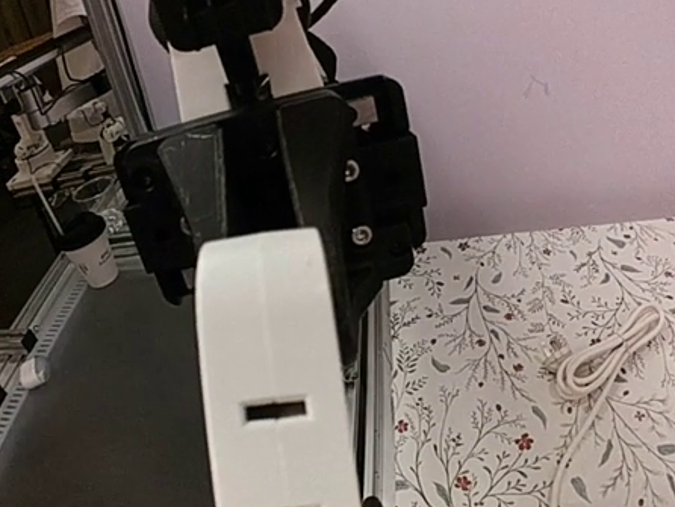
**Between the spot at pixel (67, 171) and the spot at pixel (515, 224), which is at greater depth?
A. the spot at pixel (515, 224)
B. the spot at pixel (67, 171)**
B

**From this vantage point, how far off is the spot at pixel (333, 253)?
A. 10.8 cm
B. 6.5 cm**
A

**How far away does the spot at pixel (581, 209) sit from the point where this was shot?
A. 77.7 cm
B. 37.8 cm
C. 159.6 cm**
A

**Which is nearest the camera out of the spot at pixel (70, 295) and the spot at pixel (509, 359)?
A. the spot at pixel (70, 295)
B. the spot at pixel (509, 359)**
B

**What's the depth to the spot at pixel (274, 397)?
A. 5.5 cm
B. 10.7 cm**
A

